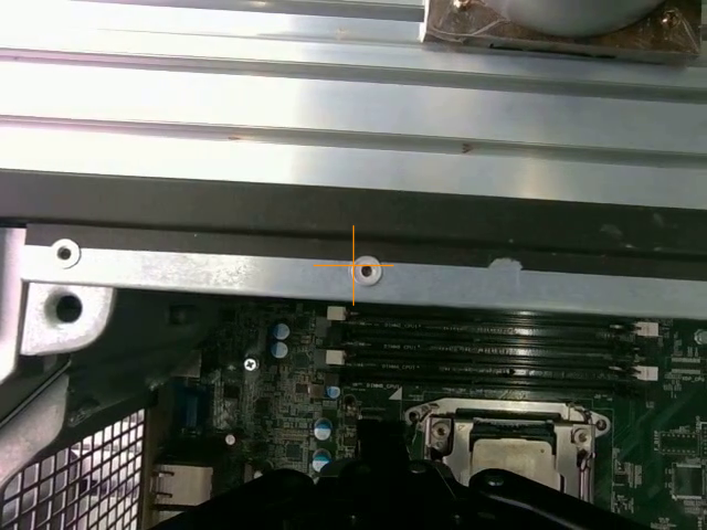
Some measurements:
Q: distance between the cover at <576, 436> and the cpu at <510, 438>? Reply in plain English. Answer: The distance from the cover at <576, 436> to the cpu at <510, 438> is 0.032 m.
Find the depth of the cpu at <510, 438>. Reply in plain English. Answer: The cpu at <510, 438> is at a depth of 0.210 m.
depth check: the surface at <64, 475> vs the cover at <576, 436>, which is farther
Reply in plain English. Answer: Of the surface at <64, 475> and the cover at <576, 436>, the camera is farther from the cover at <576, 436>.
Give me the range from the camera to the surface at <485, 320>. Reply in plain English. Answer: The surface at <485, 320> sits 0.219 m from the camera.
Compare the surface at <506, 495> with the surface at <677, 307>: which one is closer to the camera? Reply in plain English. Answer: Of the surface at <677, 307> and the surface at <506, 495>, the one nearer the lens is the surface at <677, 307>.
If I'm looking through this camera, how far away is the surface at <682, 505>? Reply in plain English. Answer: From the viewpoint of this photo, the surface at <682, 505> is 0.216 m away.
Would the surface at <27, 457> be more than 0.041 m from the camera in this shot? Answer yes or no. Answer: yes
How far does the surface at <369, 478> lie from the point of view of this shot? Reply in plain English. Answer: In this image, the depth of the surface at <369, 478> is roughly 0.108 m.
